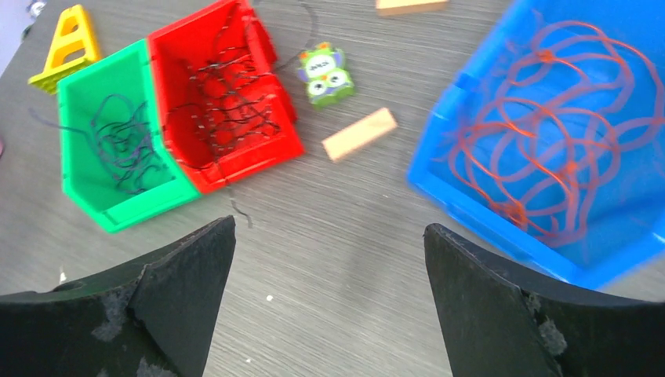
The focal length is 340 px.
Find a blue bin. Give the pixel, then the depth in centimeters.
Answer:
[486, 220], 25.8 centimeters

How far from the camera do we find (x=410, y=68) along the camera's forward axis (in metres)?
0.368

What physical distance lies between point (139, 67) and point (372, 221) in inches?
12.66

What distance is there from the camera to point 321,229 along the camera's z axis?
1.138 feet

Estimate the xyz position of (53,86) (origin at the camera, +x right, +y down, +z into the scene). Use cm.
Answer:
(-41.0, -15.1, 49.0)

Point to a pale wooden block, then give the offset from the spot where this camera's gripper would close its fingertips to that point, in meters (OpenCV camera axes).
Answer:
[359,133], offset (0.029, -0.074, 0.199)

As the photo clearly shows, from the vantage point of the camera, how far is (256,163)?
1.135 feet

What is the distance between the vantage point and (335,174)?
1.176 ft

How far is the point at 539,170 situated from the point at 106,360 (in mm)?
334

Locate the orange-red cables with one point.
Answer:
[549, 133]

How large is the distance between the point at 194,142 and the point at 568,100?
0.379m

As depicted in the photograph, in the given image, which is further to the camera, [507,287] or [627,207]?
[627,207]

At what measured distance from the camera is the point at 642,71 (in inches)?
11.89

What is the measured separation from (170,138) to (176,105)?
0.174ft

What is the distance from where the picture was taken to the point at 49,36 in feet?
1.779

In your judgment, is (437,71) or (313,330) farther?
(437,71)

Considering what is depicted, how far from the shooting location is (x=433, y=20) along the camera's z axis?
37.7 centimetres

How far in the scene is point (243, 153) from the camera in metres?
0.339

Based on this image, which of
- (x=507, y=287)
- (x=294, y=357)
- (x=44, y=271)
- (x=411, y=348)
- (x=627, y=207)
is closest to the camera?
(x=507, y=287)

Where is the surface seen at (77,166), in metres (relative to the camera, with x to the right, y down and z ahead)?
(-0.276, -0.025, 0.361)
